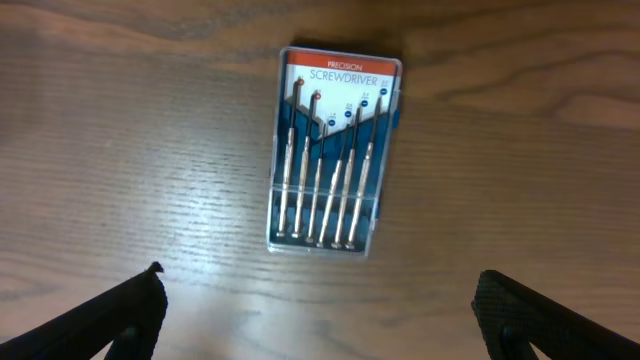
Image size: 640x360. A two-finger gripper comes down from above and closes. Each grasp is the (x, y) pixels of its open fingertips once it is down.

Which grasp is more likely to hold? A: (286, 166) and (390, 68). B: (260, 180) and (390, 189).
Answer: B

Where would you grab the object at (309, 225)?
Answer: [[260, 154], [395, 169]]

